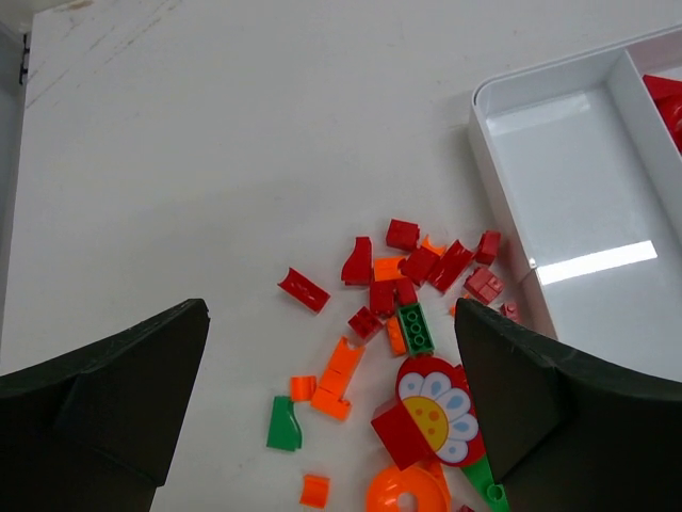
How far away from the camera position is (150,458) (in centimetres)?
10.8

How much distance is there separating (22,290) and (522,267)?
39.2cm

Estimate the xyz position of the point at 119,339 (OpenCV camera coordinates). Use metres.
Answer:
(-0.056, 0.019, 0.104)

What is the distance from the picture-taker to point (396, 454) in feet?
0.761

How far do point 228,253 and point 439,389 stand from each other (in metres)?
0.187

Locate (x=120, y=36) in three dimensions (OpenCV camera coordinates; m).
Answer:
(-0.226, -0.228, 0.418)

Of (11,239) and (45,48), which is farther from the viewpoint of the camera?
(45,48)

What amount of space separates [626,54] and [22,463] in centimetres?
35.6

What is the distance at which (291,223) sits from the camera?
32.2 centimetres

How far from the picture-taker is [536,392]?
86 millimetres

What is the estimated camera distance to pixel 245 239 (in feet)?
1.066

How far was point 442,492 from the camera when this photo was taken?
0.776 ft

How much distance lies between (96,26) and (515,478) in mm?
536

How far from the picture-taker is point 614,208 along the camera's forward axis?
0.275m

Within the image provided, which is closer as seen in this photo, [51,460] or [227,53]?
[51,460]

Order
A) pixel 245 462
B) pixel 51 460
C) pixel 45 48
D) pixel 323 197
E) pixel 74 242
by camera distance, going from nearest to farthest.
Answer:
pixel 51 460 < pixel 245 462 < pixel 323 197 < pixel 74 242 < pixel 45 48

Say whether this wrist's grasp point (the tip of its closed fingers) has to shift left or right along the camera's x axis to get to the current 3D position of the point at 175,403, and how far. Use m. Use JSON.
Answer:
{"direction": "left", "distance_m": 0.045}

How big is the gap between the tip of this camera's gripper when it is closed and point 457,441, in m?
0.132

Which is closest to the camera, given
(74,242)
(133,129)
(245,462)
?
(245,462)

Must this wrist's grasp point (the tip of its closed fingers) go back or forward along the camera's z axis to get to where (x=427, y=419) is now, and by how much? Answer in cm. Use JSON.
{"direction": "forward", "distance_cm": 8.2}

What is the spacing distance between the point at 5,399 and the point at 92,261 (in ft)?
1.053

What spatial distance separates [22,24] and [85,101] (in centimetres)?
16.4

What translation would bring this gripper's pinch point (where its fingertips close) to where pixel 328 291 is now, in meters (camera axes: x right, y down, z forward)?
(-0.005, 0.005, 0.151)

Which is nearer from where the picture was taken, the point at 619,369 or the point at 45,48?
the point at 619,369

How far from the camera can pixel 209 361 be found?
0.301 meters

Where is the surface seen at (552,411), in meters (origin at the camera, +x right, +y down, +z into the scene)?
(0.040, 0.029, 0.080)

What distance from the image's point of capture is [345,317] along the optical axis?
293 mm
